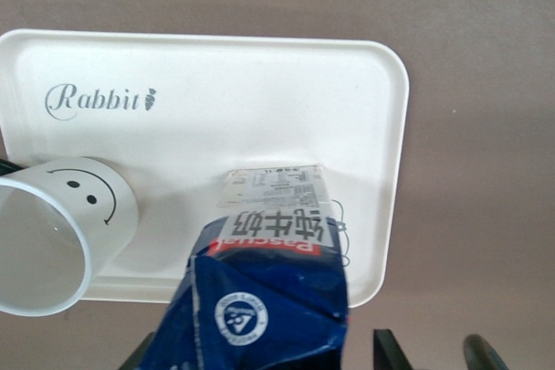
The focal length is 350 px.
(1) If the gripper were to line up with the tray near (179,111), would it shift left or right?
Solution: It's left for the tray near (179,111).
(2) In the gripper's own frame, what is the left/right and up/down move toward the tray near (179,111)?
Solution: The alignment correction needed for the tray near (179,111) in gripper coordinates is 0.077 meters left and 0.121 meters up.
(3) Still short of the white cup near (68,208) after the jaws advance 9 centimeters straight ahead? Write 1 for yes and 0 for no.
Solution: 0
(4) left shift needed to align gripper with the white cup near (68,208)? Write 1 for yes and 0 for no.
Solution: 1
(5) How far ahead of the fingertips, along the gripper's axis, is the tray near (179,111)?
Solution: Something like 0.124 meters.
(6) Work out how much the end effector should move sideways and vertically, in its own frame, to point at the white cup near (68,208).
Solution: Move the gripper 0.122 meters left and 0.054 meters up.
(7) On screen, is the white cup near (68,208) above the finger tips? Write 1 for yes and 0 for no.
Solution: 1.
